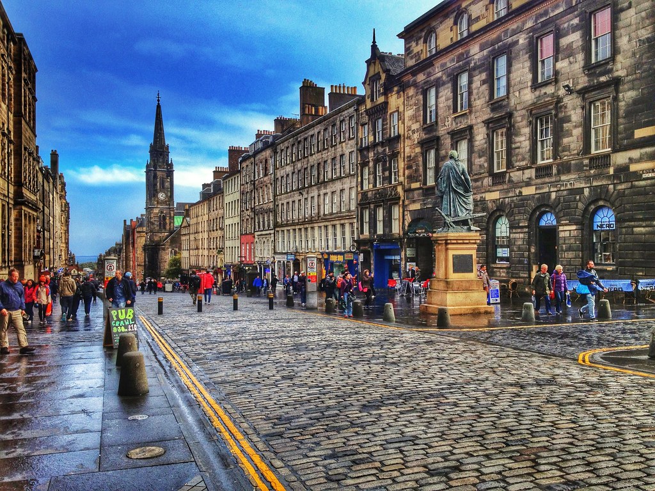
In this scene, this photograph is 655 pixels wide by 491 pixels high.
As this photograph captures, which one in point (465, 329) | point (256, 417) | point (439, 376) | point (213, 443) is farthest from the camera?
point (465, 329)

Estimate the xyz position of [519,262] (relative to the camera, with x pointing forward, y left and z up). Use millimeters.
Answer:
(30422, -10015, -883)

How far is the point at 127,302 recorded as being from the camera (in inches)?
652

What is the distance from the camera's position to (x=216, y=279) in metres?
72.4

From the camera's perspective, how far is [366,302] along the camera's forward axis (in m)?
26.8

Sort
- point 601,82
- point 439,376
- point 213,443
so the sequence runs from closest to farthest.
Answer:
point 213,443, point 439,376, point 601,82

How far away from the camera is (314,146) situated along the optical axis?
58.0 meters

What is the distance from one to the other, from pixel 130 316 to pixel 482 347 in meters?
7.78

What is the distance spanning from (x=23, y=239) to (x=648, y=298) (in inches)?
1461

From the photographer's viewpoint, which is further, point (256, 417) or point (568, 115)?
point (568, 115)

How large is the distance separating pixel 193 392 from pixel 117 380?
5.49ft

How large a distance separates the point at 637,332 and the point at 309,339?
27.5ft

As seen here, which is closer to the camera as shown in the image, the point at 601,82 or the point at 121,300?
the point at 121,300

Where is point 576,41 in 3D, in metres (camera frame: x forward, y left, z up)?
(26.84, -11.45, 9.37)

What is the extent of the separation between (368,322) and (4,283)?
10739mm

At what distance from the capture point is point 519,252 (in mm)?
30375

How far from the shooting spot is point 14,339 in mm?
15992

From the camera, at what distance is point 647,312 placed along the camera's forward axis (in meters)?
20.0

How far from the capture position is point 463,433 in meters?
6.36

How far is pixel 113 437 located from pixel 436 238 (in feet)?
49.1

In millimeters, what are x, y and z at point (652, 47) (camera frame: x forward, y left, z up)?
(23234, -12944, 7878)

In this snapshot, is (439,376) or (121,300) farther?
(121,300)

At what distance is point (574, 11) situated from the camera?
26.8 m
